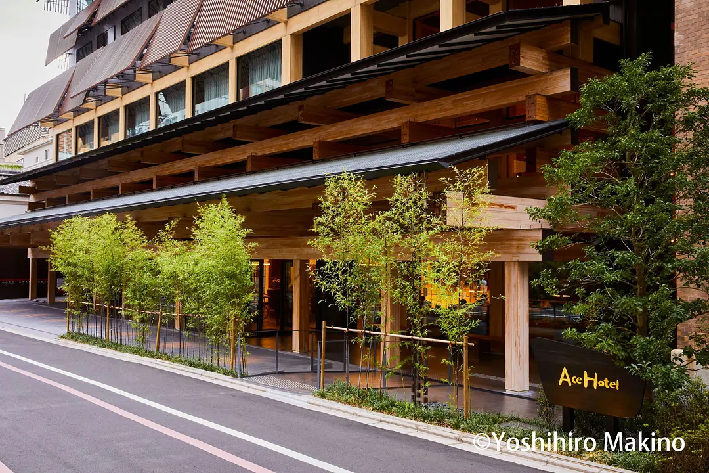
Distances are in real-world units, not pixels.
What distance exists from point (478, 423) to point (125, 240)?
15.1 metres

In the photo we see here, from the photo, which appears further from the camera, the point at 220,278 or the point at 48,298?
the point at 48,298

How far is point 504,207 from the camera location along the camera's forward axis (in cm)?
1188

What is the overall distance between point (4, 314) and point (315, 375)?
2411cm

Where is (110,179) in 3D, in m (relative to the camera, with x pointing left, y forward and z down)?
(12.59, 33.88, -2.96)

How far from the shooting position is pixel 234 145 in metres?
27.8

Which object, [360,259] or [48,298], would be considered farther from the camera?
[48,298]

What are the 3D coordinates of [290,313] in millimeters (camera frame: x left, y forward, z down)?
(2507, 25703, 3021)

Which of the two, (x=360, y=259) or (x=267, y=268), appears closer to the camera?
(x=360, y=259)

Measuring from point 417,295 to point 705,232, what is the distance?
456 cm

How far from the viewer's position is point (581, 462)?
812 centimetres

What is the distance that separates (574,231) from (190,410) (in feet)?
29.9

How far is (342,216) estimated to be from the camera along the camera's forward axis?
11.9 meters

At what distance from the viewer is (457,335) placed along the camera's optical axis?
10.8 meters

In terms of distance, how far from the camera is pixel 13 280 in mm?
46062

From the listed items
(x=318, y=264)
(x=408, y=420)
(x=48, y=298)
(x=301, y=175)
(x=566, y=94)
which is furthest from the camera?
(x=48, y=298)

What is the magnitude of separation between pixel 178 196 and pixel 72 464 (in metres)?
12.9

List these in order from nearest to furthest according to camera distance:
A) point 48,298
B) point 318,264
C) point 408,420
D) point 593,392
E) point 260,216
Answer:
point 593,392 < point 408,420 < point 260,216 < point 318,264 < point 48,298

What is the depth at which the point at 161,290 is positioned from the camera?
1866 cm

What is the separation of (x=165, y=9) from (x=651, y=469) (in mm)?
26967

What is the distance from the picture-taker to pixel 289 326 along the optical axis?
84.5 feet

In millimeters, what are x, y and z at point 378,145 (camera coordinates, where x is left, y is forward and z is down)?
(-831, 22766, -3154)

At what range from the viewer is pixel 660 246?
27.7 ft
